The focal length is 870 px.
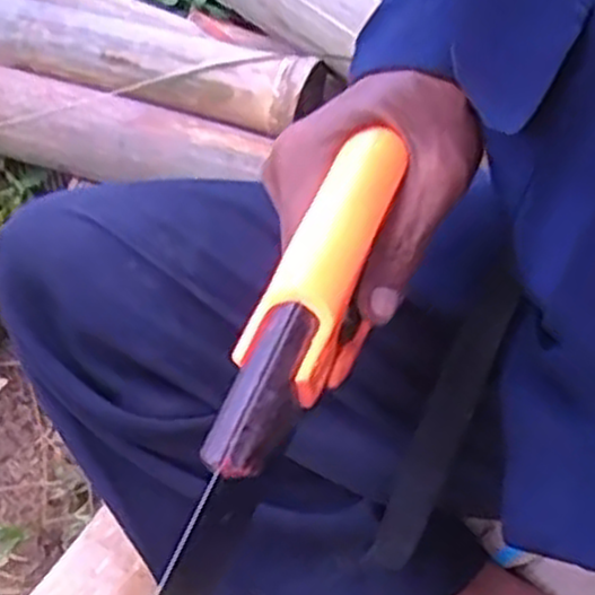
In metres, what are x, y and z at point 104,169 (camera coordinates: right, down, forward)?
(-0.174, -0.115, 0.788)

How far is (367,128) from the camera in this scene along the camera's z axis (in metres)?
0.348

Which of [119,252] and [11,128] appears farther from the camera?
[11,128]

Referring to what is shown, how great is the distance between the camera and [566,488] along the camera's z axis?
39.6cm

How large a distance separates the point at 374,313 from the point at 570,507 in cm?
13.2

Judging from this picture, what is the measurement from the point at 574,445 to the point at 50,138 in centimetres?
56.1

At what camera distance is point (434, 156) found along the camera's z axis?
13.69 inches

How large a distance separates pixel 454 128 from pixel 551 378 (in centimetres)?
12.1

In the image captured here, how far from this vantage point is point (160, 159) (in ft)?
2.579

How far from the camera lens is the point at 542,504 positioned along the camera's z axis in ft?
1.322

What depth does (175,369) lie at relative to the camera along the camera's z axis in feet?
1.676

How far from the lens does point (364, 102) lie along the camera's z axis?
1.183ft

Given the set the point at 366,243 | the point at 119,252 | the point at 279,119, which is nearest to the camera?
the point at 366,243

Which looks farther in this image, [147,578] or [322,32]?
[322,32]

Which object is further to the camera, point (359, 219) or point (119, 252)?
point (119, 252)

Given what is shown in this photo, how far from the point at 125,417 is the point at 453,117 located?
0.277 m

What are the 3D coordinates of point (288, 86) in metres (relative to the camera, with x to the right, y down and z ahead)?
(-0.009, -0.178, 0.761)

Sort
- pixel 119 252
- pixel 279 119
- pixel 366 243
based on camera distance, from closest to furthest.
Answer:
pixel 366 243
pixel 119 252
pixel 279 119

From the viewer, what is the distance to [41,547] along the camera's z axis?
0.649m

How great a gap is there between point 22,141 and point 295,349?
0.564 meters

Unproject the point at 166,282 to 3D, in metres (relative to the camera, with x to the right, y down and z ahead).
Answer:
(-0.077, -0.009, 0.509)

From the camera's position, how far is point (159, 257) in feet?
1.676

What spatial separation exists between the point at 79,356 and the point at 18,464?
0.227 metres
